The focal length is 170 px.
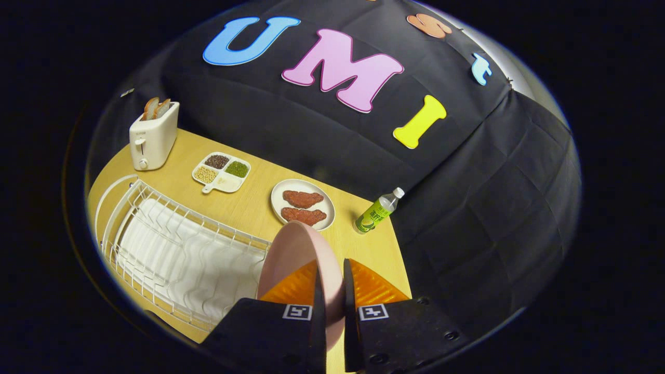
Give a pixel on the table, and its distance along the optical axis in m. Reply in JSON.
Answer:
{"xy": [244, 202], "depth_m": 0.405}

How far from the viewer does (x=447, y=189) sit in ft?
2.604

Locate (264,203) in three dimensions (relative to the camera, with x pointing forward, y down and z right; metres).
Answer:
(0.438, 0.030, -0.200)

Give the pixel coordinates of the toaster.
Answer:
(152, 137)

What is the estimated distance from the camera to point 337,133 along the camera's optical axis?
2.030 ft

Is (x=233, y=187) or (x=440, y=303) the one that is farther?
(x=440, y=303)

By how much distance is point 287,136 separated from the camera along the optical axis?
1.943ft

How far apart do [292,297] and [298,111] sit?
0.612 metres

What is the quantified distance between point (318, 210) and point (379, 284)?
1.338ft

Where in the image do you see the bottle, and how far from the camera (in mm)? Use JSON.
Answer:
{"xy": [376, 212], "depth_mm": 475}

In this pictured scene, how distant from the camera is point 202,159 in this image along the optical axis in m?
0.408

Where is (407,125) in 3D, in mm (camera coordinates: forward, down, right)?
(628, -331, 298)

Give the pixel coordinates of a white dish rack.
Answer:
(171, 254)

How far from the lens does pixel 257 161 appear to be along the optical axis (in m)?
0.549

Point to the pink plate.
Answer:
(293, 249)

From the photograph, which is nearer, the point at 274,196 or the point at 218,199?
the point at 218,199

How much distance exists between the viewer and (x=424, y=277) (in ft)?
2.589

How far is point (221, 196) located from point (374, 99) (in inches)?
24.53

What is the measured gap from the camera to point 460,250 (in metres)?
0.681

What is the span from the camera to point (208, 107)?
16.49 inches

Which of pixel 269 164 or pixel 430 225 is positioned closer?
pixel 269 164

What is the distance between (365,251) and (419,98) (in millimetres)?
701
